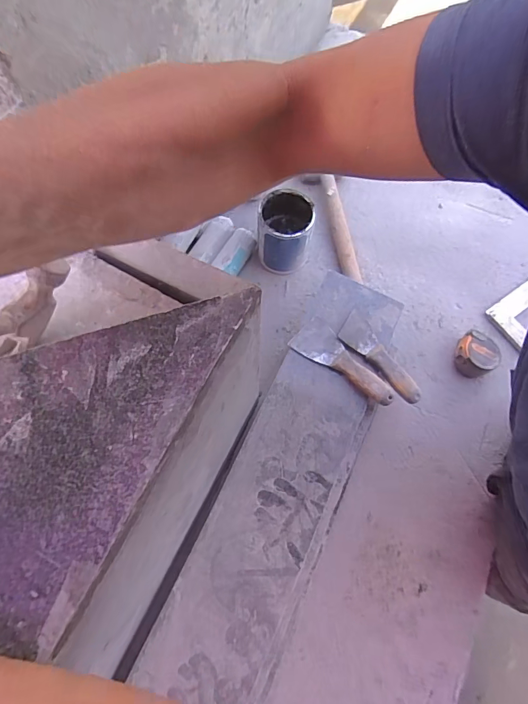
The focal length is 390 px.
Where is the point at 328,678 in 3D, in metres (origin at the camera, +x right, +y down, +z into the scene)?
(0.092, 0.470, 0.561)

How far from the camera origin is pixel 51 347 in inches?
10.71

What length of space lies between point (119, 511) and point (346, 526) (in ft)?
1.59

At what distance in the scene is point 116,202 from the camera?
0.623 ft

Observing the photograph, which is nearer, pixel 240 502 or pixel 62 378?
pixel 62 378

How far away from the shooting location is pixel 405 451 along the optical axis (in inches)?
26.43

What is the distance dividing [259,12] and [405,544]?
0.96 metres

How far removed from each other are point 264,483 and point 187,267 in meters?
0.36

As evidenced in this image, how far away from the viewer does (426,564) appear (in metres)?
0.61

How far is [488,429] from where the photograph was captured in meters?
0.69

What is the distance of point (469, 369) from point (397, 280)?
0.22 m

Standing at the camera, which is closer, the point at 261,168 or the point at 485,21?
the point at 485,21

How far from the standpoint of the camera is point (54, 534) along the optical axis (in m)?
0.23

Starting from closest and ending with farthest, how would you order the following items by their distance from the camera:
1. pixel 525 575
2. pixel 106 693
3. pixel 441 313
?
pixel 106 693, pixel 525 575, pixel 441 313

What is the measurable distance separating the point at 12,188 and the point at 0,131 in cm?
2.4

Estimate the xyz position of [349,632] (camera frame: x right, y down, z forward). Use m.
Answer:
(0.127, 0.416, 0.580)

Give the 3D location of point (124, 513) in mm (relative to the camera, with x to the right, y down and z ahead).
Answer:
(-84, 98, 236)

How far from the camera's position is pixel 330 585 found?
0.59 meters

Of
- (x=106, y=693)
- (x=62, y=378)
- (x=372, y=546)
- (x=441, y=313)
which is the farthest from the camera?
(x=441, y=313)

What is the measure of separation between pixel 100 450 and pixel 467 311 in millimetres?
743

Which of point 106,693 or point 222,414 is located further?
point 222,414

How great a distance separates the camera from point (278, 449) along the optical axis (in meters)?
0.58

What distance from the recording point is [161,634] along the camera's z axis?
490 mm
